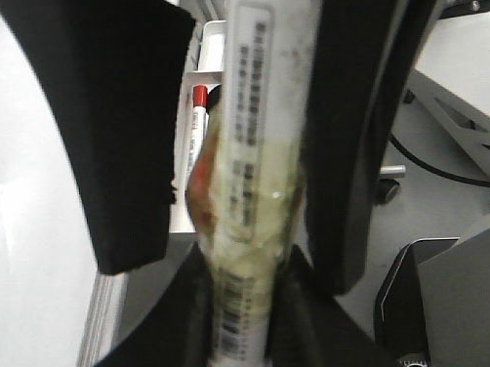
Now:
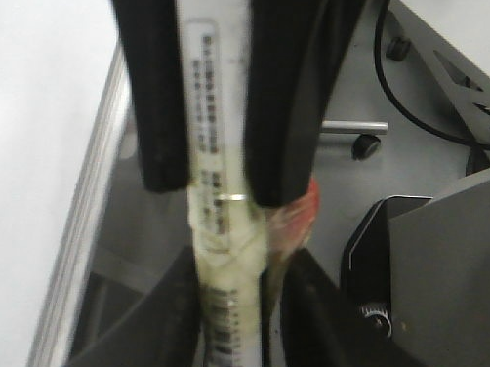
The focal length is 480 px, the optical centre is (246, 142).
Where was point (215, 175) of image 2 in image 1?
moved
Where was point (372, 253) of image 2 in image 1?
[404, 302]
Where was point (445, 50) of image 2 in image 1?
[445, 96]
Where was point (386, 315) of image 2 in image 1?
[425, 366]
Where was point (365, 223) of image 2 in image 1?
[393, 270]
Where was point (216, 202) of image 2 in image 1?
moved
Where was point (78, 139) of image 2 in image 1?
hidden
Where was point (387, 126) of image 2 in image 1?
[404, 169]
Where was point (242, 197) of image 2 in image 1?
moved
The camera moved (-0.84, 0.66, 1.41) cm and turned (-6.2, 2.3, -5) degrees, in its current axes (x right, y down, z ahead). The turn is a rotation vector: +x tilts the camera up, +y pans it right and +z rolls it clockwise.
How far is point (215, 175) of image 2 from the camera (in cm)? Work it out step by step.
Match in image 1: it moved, so can't triangulate
Depth by eye: about 9.1 cm
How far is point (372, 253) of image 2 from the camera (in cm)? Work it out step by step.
Match in image 1: (404, 302)
Lens distortion: small
Without the rotation = (404, 302) rotated by (6.2, -2.3, 5) degrees = (367, 256)
Disparity in x = 367 - 372 = -5 px, too small to triangulate
Depth by eye: about 96.5 cm
